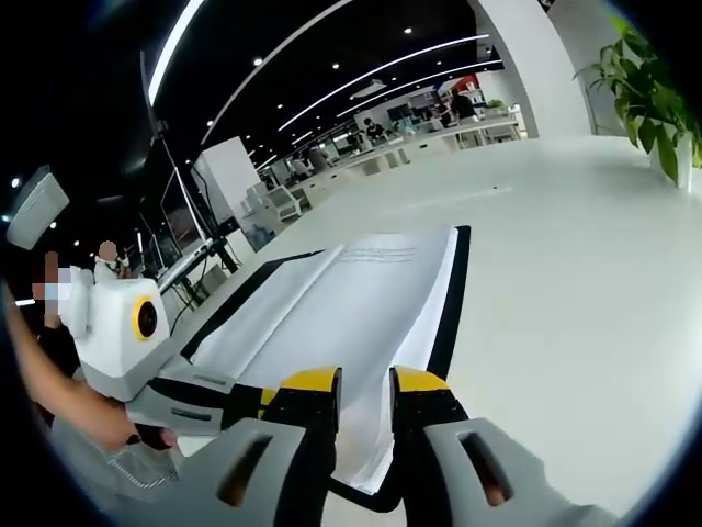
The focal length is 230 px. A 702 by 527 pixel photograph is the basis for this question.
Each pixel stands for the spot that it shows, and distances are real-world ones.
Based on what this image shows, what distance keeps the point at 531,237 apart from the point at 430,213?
0.197 m

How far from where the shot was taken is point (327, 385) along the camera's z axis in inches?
3.32

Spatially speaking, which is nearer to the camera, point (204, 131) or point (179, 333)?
point (179, 333)

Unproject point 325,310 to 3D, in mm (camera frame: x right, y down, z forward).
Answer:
(-38, 45, 244)

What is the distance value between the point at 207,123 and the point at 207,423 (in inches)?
184.34

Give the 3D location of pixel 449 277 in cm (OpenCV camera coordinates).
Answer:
(8.7, 0.9, 21.8)

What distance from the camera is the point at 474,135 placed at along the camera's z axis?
3267 millimetres

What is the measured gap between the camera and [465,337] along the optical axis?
0.158 meters

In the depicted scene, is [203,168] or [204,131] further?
[203,168]

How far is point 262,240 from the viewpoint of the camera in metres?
3.810

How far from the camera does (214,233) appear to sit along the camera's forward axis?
0.587m

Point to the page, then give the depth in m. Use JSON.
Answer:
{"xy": [361, 307], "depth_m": 0.226}

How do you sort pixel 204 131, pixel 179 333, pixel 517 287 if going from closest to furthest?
1. pixel 517 287
2. pixel 179 333
3. pixel 204 131

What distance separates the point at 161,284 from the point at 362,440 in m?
0.620

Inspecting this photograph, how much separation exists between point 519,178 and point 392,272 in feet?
1.151

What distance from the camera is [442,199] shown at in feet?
1.368

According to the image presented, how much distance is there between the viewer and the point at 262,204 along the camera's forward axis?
3.576 metres

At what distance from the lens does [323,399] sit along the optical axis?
7.4cm
